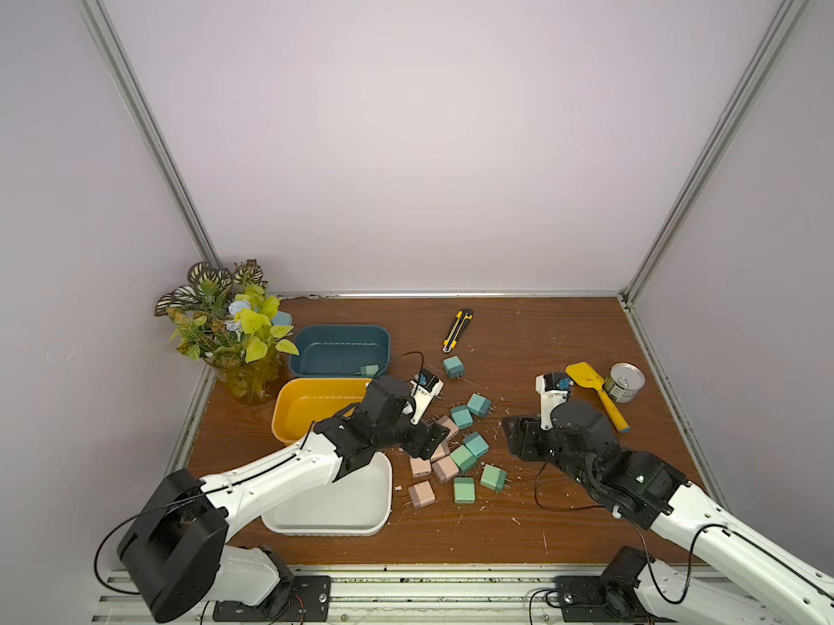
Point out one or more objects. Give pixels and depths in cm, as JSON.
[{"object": "silver tin can", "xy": [625, 379], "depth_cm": 97.5}, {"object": "teal plug", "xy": [454, 366], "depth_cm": 104.1}, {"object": "potted green plant", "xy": [233, 323], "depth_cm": 82.6}, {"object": "yellow black utility knife", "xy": [462, 318], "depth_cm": 115.6}, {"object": "teal storage bin", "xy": [322, 349], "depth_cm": 110.5}]
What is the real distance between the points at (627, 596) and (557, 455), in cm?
24.8
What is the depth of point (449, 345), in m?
1.111
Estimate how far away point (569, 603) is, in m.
0.741
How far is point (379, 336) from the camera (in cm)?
107.2
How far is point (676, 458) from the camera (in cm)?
94.3
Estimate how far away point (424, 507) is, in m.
0.847
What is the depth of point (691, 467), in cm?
91.1
